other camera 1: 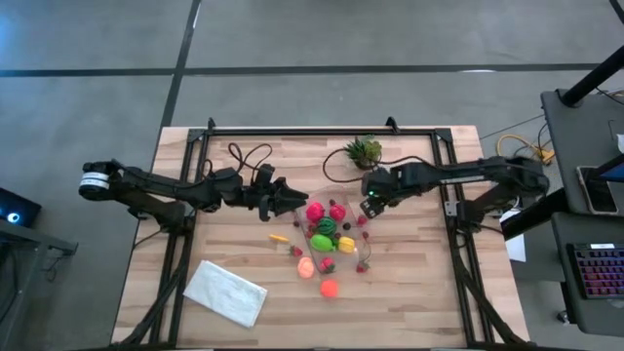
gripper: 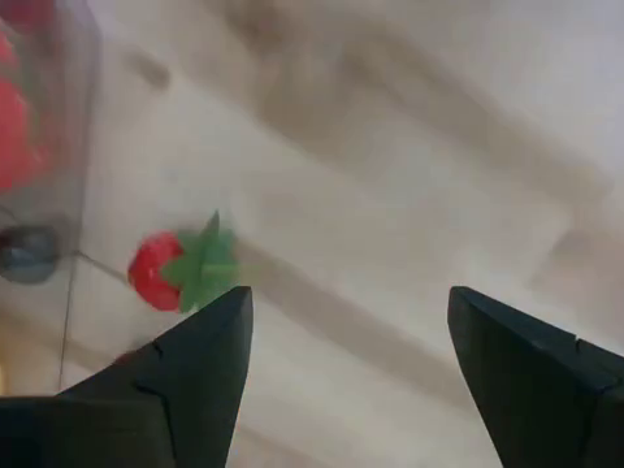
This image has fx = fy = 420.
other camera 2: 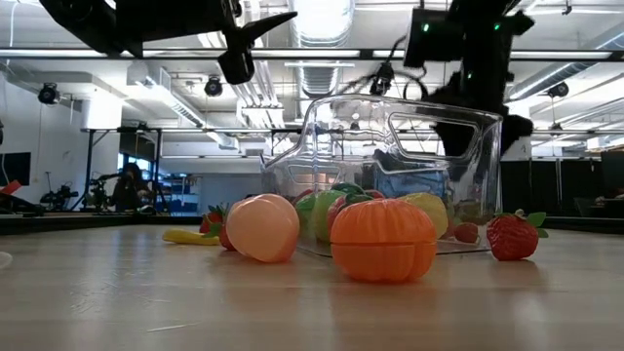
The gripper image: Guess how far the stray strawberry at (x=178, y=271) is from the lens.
0.157 m.

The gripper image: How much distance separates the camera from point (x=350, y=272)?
0.181 m.

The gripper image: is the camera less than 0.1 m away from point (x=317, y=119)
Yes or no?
No.

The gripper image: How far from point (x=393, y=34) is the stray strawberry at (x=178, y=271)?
0.124 m.

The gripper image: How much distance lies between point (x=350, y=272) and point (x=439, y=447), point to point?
0.092 m.

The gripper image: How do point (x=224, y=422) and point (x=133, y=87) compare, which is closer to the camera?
Point (x=224, y=422).

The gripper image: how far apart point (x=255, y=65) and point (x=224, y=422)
0.136 m.

